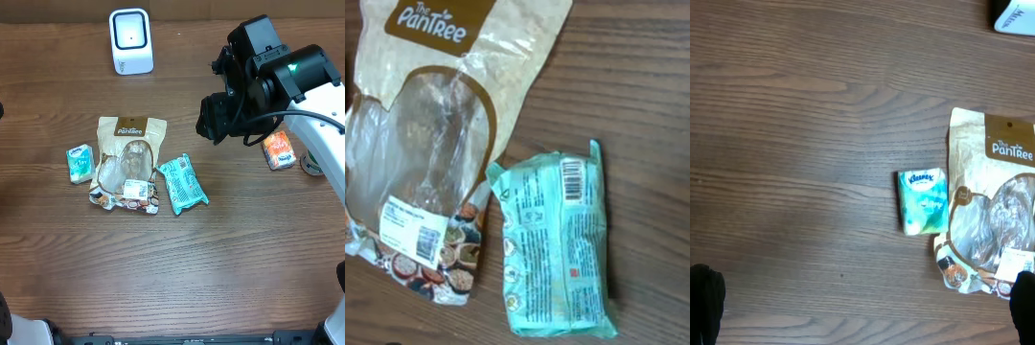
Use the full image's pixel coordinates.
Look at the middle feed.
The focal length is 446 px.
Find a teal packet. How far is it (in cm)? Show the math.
Pixel: (555, 252)
Opposite edges: (543, 154), (562, 334)
Span in pixels = sqrt((562 - 543)^2 + (334 - 154)^2) = 181 px
True span: about 11.6 cm
Distance from the camera = focal length * true span / span in pixels = 446 * 11.6 / 181 = 28.6 cm
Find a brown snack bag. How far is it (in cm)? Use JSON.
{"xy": [435, 125], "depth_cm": 29.1}
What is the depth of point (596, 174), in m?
0.275
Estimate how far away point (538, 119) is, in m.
0.301
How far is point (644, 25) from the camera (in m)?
0.271
